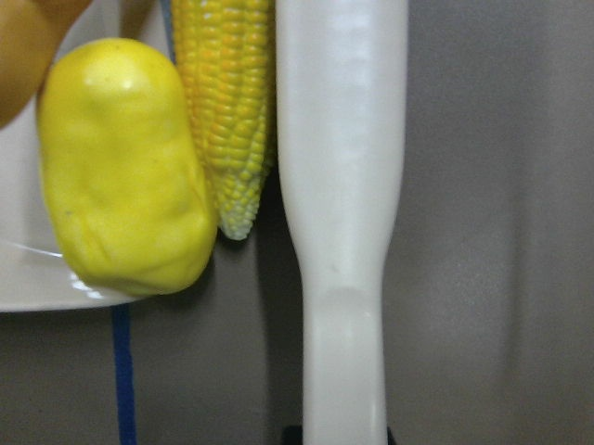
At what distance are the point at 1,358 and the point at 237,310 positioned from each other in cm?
13.2

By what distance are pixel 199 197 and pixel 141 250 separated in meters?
0.029

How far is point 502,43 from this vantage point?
0.179m

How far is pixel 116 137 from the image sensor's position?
0.496ft

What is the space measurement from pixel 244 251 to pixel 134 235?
5.8cm

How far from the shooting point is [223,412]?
22.1 cm

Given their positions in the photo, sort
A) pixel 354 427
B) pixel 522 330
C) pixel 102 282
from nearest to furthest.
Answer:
pixel 354 427
pixel 102 282
pixel 522 330

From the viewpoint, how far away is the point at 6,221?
210mm

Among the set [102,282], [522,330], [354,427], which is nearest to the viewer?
[354,427]

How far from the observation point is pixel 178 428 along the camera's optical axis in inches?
8.84

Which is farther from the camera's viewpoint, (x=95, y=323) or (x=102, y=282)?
(x=95, y=323)

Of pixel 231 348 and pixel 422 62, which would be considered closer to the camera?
pixel 422 62

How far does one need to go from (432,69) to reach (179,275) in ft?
0.447

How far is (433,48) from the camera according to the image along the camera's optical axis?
0.182 m

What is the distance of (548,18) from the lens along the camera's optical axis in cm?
17.6

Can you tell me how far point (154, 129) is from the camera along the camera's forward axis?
153 millimetres

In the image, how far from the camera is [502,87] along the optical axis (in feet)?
0.597

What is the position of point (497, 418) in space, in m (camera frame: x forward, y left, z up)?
(0.207, -0.097, -0.096)

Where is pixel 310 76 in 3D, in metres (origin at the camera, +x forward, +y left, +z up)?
(0.124, -0.004, 0.042)

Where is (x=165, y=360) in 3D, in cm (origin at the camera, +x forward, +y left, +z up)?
(21.8, 6.7, -7.1)

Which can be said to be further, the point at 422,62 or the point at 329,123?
the point at 422,62

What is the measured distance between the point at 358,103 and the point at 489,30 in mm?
96

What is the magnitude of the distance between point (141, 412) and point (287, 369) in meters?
0.082
